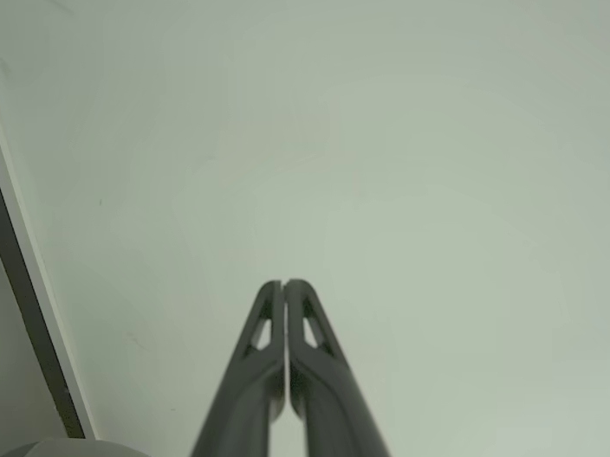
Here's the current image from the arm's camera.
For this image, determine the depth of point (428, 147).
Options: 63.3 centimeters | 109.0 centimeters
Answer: 63.3 centimeters
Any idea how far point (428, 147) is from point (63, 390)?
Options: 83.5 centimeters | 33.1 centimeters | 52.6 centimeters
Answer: 83.5 centimeters
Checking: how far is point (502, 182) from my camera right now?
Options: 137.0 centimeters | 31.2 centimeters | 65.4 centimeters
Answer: 65.4 centimeters
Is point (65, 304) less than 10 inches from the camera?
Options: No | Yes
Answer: No
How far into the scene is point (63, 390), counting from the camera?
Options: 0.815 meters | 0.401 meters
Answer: 0.815 meters
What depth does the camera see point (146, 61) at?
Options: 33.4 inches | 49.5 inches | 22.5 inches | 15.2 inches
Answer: 22.5 inches
